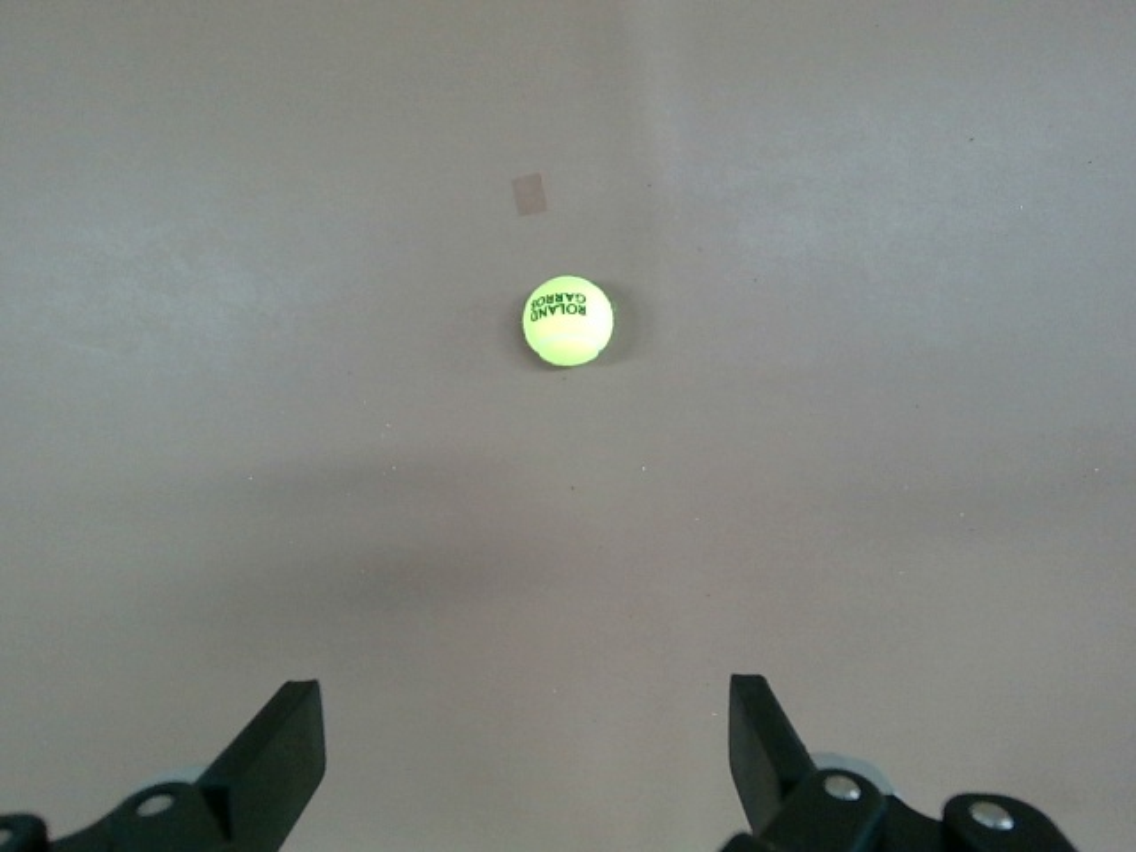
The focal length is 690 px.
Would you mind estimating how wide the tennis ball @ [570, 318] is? around 6.6 centimetres
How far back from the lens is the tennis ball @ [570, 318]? around 49.9 centimetres
